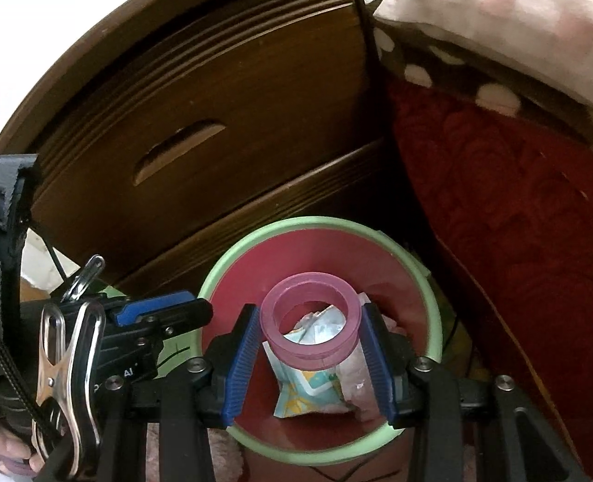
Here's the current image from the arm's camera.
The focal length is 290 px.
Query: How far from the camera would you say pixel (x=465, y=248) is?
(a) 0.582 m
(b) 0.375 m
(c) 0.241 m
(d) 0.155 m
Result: c
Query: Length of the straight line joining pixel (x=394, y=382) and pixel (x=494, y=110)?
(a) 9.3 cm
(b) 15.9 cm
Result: b
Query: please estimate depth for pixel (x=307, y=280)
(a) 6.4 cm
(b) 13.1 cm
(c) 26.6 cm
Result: b
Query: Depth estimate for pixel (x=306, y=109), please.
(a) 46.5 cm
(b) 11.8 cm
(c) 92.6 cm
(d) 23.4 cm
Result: d
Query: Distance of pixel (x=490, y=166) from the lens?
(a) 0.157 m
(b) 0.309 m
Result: a
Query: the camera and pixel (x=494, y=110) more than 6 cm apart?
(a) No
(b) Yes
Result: b
